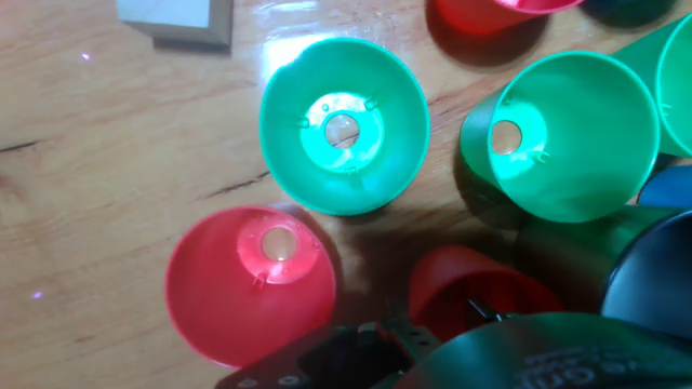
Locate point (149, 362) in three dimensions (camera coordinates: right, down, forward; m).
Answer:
(-0.132, 0.107, 0.318)

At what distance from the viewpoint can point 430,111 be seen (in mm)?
306

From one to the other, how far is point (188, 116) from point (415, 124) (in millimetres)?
148

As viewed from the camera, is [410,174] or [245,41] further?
[245,41]

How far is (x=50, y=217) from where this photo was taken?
0.30 m

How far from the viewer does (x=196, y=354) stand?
31.9 cm

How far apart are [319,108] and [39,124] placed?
0.559 feet

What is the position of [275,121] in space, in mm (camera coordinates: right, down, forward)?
(-38, -37, 239)

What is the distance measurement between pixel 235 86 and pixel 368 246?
0.13 m

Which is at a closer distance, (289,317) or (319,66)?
(319,66)

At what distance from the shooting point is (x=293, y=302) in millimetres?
286

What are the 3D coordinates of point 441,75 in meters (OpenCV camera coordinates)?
(0.055, -0.075, 0.304)

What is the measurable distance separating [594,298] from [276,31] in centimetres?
22.4

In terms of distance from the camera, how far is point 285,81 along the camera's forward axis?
0.23 meters

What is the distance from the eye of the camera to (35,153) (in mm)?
300

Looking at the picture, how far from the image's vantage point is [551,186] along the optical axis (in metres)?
0.28

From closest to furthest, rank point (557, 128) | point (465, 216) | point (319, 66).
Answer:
1. point (319, 66)
2. point (557, 128)
3. point (465, 216)

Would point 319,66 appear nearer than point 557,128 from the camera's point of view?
Yes

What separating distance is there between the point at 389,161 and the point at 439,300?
9.9cm

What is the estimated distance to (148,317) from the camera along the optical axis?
1.033 ft

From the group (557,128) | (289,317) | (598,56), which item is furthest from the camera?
(557,128)

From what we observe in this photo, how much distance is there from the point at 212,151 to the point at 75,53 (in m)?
0.10

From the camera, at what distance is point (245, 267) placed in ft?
1.02
